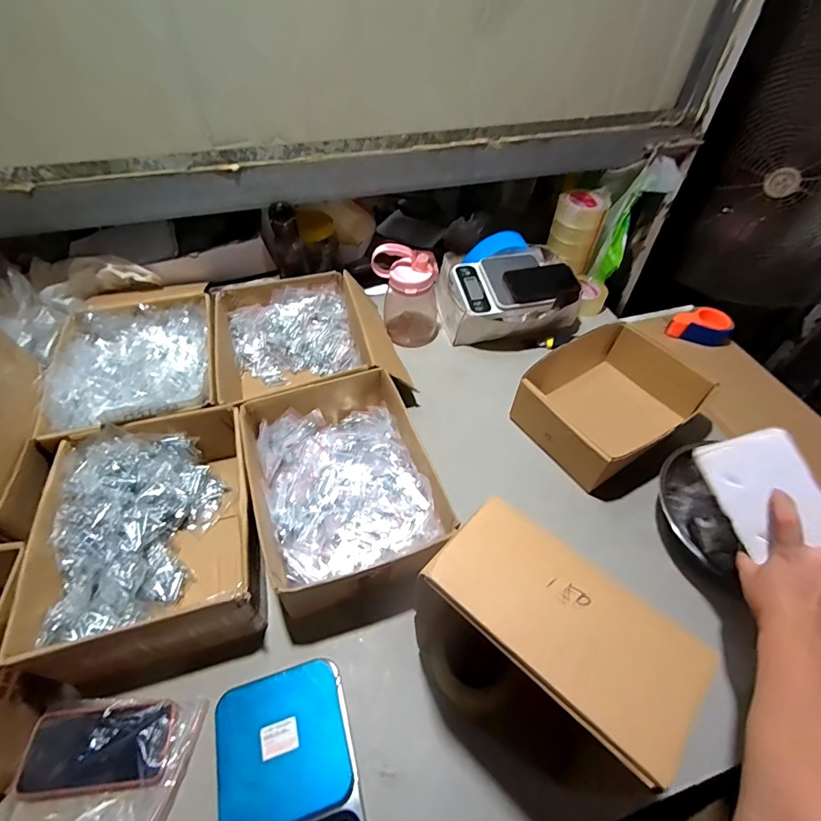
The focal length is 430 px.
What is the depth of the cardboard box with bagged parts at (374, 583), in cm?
66.1
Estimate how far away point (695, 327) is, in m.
1.053
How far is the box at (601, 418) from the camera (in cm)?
79.6
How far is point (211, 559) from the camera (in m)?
0.545
